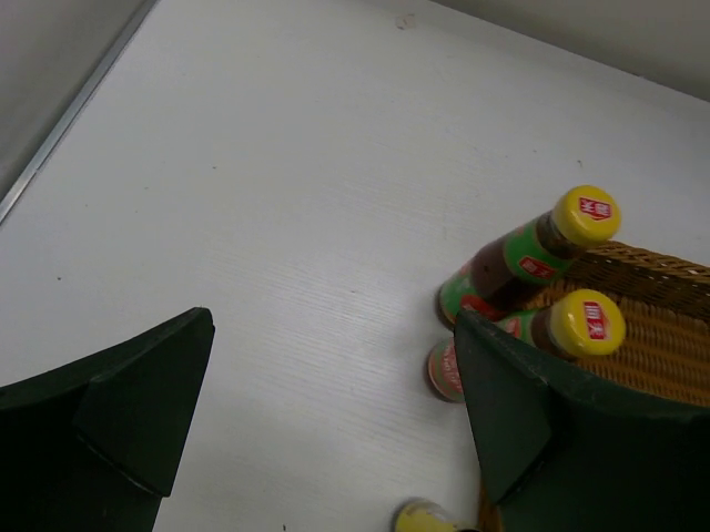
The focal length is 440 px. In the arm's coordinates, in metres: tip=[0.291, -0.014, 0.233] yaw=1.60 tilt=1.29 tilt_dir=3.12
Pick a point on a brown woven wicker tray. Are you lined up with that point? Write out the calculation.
Brown woven wicker tray: pixel (659, 290)
Where the gripper would land if it went straight down: (292, 396)
Offset right in the image ≈ 0.337 m
Offset up in the image ≈ 0.098 m
Image right, in the arm's axes = (cos(yaw), sin(yaw)) = (cos(1.60), sin(1.60)) = (-0.029, 1.000)
Image up, in the arm's axes = (-sin(yaw), cos(yaw)) = (-1.000, -0.029)
Move = offset right * image right + offset up * image up = 0.337 * (-0.029, 1.000) + 0.098 * (-1.000, -0.029) = (-0.108, 0.334) m
New position = tip + move = (0.291, -0.014) + (-0.108, 0.334) = (0.183, 0.320) m
Distance to move = sqrt((-0.108)^2 + 0.334^2) = 0.351 m
Lined up (within 0.02 m)? 0.351 >= 0.02, so no
